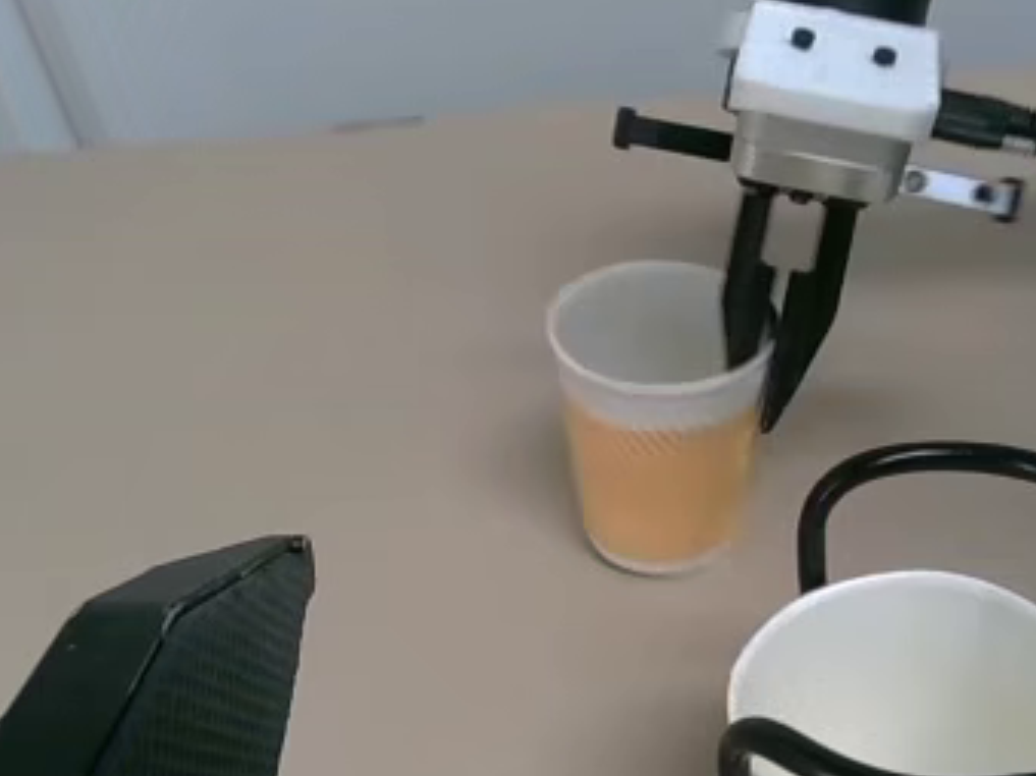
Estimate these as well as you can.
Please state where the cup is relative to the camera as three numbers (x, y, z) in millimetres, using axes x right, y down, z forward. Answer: (23, -17, 353)
